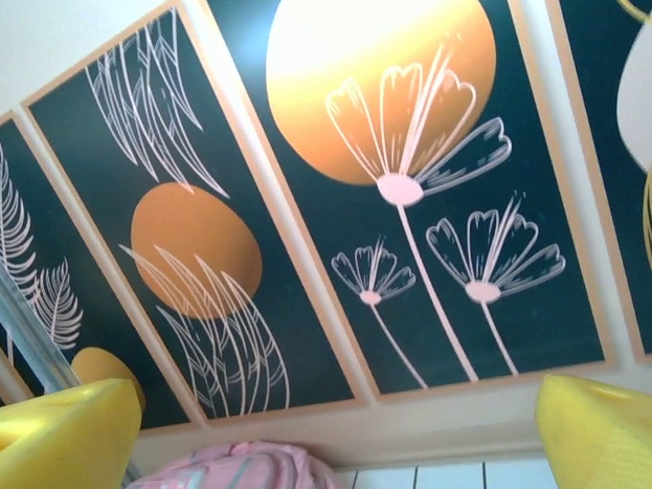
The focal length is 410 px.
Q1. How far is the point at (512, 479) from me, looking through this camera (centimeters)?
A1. 54.7 cm.

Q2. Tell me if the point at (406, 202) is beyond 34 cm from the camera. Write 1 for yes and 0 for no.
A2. 1

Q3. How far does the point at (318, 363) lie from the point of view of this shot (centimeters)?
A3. Approximately 65.2 cm.

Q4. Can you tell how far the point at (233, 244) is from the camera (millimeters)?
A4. The point at (233, 244) sits about 616 mm away.

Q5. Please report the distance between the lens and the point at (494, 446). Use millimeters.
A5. Depth: 594 mm.

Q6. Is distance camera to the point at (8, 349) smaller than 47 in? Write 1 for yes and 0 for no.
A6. 1

